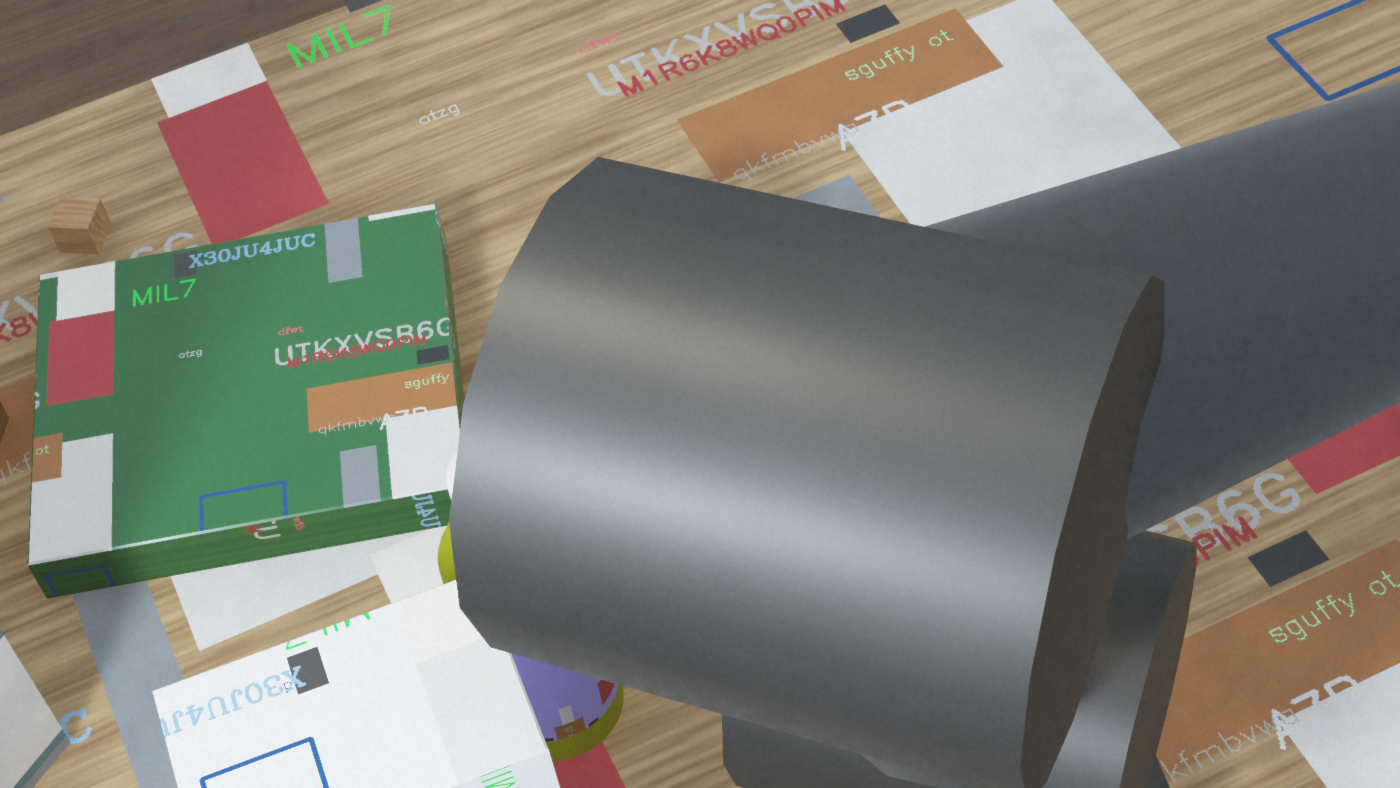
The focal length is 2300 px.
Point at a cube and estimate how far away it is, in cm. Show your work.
Pixel: (79, 225)
Opposite edges: (49, 224), (109, 226)
Span in pixels = √((109 − 49)² + (226 − 224)²) = 60 px
Physical span ≈ 2.6 cm
Depth = focal length × physical span / span in pixels = 2300 × 2.6 / 60 = 99.7 cm
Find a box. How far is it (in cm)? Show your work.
Pixel: (243, 401)
Opposite edges: (33, 438), (459, 362)
Span in pixels = √((459 − 33)² + (438 − 362)²) = 433 px
Physical span ≈ 17.7 cm
Depth = focal length × physical span / span in pixels = 2300 × 17.7 / 433 = 94.0 cm
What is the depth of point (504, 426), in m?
0.44
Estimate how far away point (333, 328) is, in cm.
96.3
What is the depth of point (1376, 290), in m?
0.56
